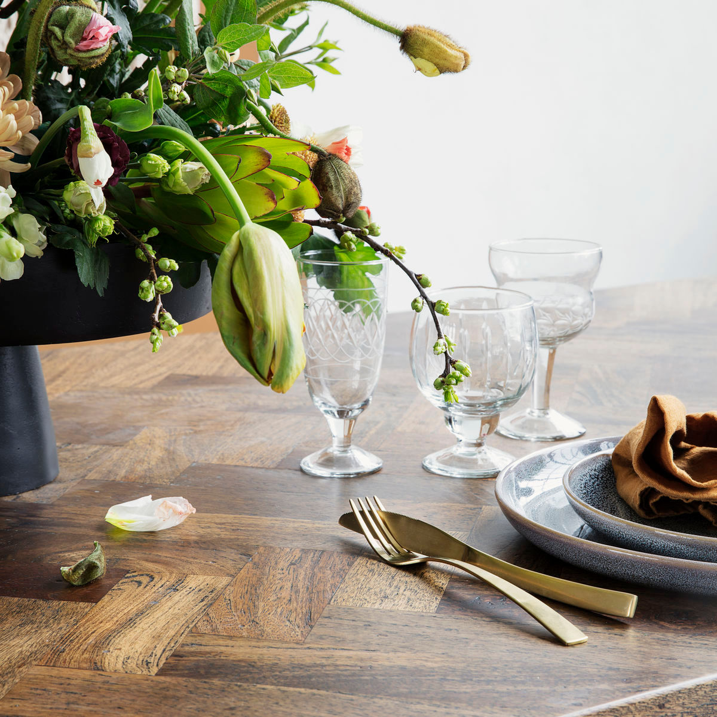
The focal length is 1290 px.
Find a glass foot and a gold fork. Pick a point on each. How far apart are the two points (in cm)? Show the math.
Glass foot: pixel (467, 462), depth ≈ 100.6 cm
Gold fork: pixel (503, 585), depth ≈ 77.5 cm
Gap in the image plane ≈ 5.6 cm
Depth gap = 100.6 - 77.5 = 23.1 cm
Total distance = √(gap in the image plane² + depth gap²) = √(5.6² + 23.1²) = 23.8 cm
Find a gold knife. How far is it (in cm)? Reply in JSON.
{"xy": [498, 566], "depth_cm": 80.1}
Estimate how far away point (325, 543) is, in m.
0.865
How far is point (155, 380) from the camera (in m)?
1.292
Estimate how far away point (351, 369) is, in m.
0.983
